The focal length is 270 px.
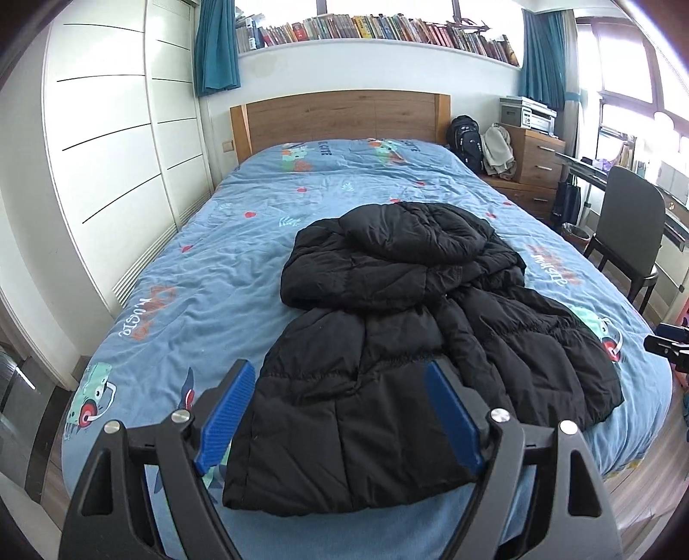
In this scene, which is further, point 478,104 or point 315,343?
point 478,104

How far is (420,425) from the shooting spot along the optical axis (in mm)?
243

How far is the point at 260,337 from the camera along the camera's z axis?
448mm

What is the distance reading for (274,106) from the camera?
1.455 metres

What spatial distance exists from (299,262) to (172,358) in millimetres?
316

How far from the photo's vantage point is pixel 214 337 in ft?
1.499

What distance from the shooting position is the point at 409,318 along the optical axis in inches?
14.68

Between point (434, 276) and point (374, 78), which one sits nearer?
point (434, 276)

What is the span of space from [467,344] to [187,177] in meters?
1.753

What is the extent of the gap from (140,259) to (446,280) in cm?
120.6

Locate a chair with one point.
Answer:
(624, 232)

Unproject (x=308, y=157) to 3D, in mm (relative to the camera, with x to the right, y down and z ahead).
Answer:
(-186, -759, 1373)

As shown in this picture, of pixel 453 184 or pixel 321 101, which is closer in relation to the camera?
pixel 453 184

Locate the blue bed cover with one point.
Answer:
[224,258]

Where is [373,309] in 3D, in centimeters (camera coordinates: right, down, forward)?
(5.1, 3.0, 40.7)

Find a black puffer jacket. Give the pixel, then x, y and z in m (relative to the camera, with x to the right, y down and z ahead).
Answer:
(413, 336), at (0.096, 0.062, 0.342)

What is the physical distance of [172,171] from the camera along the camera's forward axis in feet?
3.890

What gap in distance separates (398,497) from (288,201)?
993 millimetres

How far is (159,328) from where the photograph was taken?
1.584ft

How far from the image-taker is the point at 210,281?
1.934 feet
